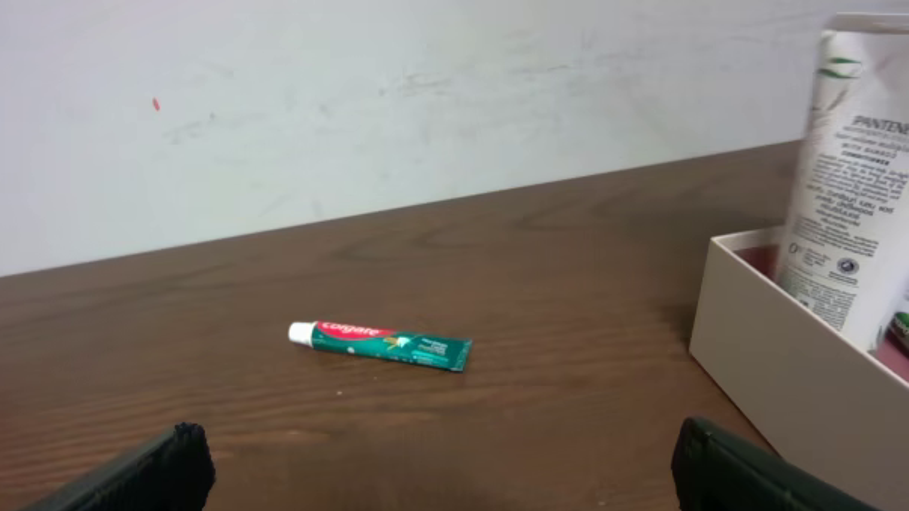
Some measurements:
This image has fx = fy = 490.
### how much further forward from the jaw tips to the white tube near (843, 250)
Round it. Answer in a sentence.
In the pointing direction, the distance still to close between the jaws and the white tube near (843, 250) is 13 cm.

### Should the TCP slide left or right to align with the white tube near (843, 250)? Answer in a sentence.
To line up with the white tube near (843, 250), the gripper must shift right.

